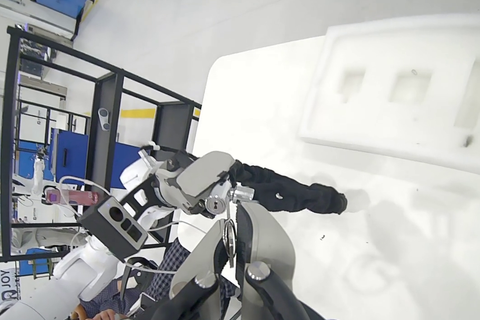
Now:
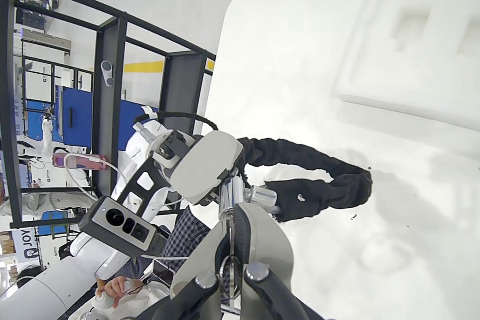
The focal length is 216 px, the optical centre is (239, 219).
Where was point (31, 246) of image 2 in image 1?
[10, 288]
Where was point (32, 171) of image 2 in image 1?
[19, 209]
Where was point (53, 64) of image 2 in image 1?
[48, 109]
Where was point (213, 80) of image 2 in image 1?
[200, 125]
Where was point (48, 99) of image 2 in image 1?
[42, 140]
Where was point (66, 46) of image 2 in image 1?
[62, 93]
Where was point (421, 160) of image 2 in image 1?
[372, 186]
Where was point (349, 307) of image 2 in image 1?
out of view
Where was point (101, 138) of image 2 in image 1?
[94, 176]
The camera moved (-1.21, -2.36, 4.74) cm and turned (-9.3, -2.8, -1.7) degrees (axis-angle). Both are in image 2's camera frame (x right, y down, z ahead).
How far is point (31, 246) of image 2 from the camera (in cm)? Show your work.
In image 1: (10, 288)
Lens distortion: too large to triangulate
Depth ≈ 411.3 cm
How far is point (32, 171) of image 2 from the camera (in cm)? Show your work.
In image 1: (19, 209)
Lens distortion: too large to triangulate
Depth ≈ 346.5 cm
